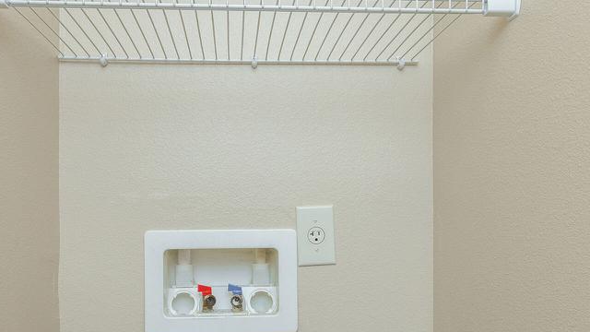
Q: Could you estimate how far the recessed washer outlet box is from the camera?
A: Roughly 93.8 cm.
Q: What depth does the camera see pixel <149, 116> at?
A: Roughly 88.8 cm.
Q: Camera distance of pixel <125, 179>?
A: Roughly 89.1 cm.
